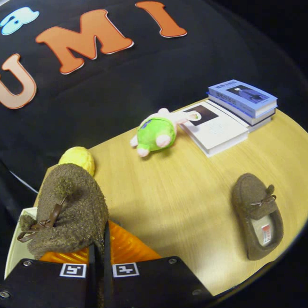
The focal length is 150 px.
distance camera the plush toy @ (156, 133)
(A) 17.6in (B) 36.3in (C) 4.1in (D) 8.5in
(A) 17.6in
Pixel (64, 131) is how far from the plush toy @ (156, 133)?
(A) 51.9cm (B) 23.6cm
(A) 51.9cm
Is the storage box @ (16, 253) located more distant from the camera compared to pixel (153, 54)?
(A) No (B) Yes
(A) No
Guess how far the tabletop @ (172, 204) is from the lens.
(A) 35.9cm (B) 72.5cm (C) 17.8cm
(A) 35.9cm
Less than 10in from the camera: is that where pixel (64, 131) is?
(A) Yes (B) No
(B) No
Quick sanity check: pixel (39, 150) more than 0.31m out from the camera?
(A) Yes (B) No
(A) Yes
